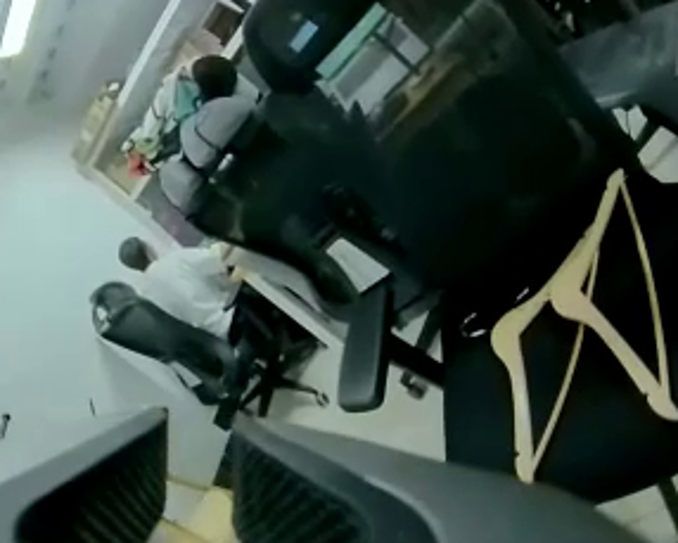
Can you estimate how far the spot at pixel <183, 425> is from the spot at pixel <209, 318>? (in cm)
About 58.2 centimetres, straight-line.
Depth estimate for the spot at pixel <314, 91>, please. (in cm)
The spot at pixel <314, 91> sits about 65.7 centimetres away.
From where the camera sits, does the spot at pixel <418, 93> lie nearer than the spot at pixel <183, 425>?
Yes
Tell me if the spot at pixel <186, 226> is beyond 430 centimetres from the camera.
No
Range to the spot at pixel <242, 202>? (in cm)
Estimated at 94.5 centimetres.
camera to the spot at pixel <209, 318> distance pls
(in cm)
It's about 163.0 centimetres away.
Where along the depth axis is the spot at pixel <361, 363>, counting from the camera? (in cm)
The depth is 57.4 centimetres.
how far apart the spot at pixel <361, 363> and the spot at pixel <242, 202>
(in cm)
Looks like 57.6 centimetres.
